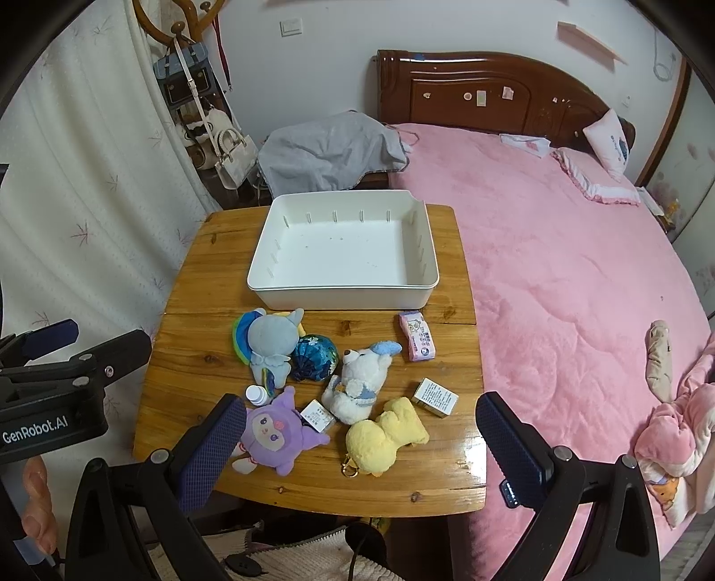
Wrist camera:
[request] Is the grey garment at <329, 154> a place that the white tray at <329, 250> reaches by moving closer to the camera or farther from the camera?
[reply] farther
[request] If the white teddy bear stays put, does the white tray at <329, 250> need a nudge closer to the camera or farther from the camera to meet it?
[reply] closer
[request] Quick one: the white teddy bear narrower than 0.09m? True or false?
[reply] true
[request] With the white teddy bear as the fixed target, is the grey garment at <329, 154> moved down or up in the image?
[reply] down
